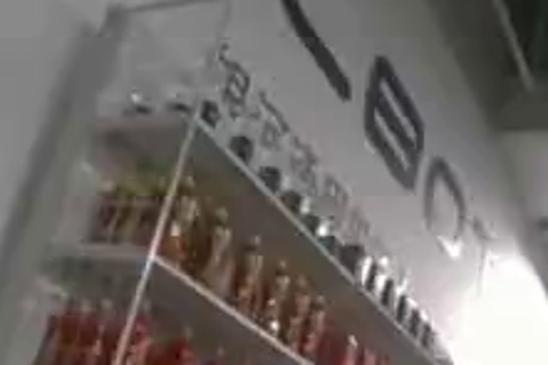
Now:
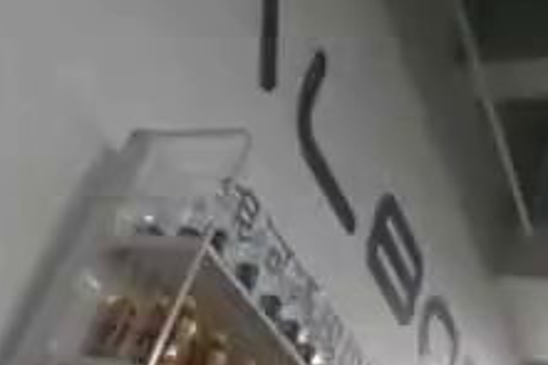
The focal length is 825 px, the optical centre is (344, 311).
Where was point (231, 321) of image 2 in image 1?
[232, 196]
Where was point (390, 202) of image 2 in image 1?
[383, 64]
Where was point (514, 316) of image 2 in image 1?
[520, 173]
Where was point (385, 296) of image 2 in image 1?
[386, 162]
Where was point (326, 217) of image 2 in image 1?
[318, 84]
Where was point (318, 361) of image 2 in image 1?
[324, 231]
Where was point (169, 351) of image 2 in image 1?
[172, 231]
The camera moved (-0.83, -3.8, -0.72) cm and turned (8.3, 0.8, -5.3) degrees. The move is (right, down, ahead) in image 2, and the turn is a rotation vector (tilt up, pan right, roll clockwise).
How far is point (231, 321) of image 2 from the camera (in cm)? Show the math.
Same point in image 1: (232, 196)
Lens distortion: small
Corrected for the turn = (232, 196) rotated by (-8.3, -0.8, 5.3) degrees = (227, 306)
Disparity in y = 306 - 321 = -15 px
Pixels from centre = 306 - 311 = -5 px
Depth = (focal length × move down - pixels from centre × move ahead) / disparity = (825 × (-3.8) - (-5) × (-0.72)) / (-15) = (-3135 - 3.6) / (-15) = -3138.6 / (-15) = 209.2 cm
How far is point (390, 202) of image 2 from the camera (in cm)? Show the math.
Same point in image 1: (383, 64)
Lens distortion: small
Corrected for the turn = (383, 64) rotated by (-8.3, -0.8, 5.3) degrees = (387, 194)
Disparity in y = 194 - 202 = -8 px, too small to triangulate
Estimated depth ≈ 363.3 cm
